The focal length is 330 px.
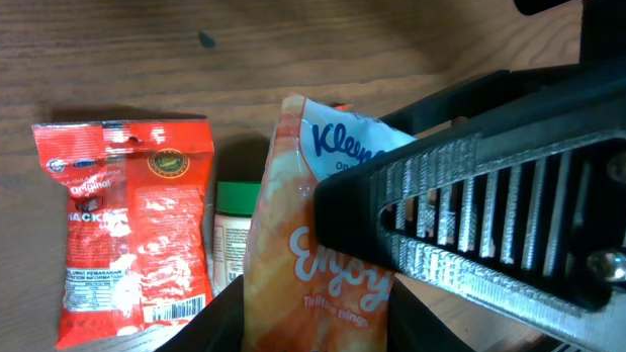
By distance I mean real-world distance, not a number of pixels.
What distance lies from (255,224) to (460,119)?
88 mm

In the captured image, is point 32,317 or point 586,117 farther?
point 32,317

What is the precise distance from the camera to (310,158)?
0.265 ft

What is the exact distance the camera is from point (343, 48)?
12.90 inches

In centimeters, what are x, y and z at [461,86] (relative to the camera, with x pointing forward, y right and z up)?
(12.0, 5.5, 3.3)

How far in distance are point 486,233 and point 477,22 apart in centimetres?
41.6

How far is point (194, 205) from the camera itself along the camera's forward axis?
24.9 centimetres

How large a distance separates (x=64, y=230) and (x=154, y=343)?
11.5 centimetres

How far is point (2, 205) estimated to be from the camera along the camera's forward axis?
0.745 ft

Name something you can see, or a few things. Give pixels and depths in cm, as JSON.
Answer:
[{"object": "pack", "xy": [301, 282], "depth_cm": 7.7}]

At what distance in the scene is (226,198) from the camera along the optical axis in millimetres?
240

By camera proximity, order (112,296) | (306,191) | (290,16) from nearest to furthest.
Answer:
(306,191) → (112,296) → (290,16)

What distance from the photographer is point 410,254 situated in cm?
7.3

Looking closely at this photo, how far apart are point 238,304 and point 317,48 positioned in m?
0.287

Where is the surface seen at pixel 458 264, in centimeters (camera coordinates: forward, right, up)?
(7.2, 3.2, -1.9)

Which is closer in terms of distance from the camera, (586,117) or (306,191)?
(586,117)

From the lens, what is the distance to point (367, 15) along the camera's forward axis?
337 mm

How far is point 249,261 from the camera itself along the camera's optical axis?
8.0cm
